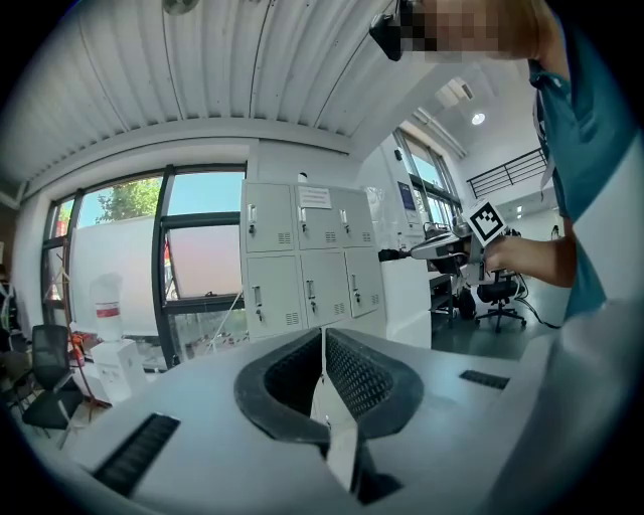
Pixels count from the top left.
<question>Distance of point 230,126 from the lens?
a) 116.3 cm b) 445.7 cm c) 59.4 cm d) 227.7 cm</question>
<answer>a)</answer>
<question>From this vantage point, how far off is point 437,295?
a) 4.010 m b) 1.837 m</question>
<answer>b)</answer>
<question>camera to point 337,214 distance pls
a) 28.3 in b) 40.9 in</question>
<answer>b)</answer>
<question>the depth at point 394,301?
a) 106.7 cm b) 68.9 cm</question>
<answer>a)</answer>
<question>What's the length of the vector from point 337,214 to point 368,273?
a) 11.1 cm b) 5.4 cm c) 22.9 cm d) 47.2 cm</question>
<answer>d)</answer>
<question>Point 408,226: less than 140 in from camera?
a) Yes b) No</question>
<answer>a)</answer>
